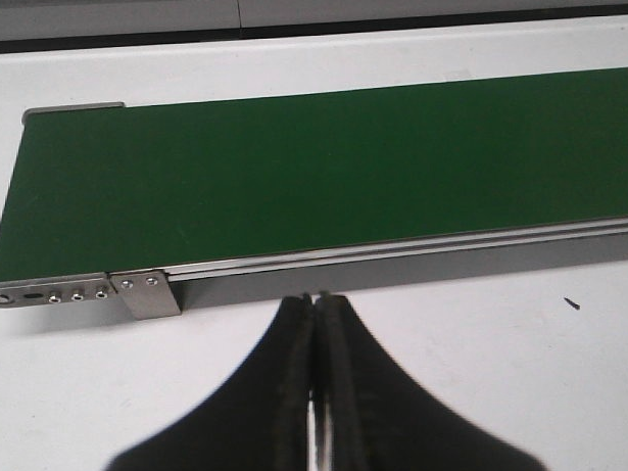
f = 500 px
- Depth check: which is nearer the camera, pixel (x=445, y=86) or pixel (x=392, y=63)?
A: pixel (x=445, y=86)
B: pixel (x=392, y=63)
- A
- pixel (x=333, y=407) further from lens than pixel (x=5, y=228)
A: No
B: Yes
- A
- For this image, is pixel (x=415, y=266) less than 20 centimeters away from the camera?
A: Yes
B: No
- B
- Determine whether pixel (x=333, y=195) is located at a distance greater than 66 centimeters from the camera.
A: No
B: Yes
- A
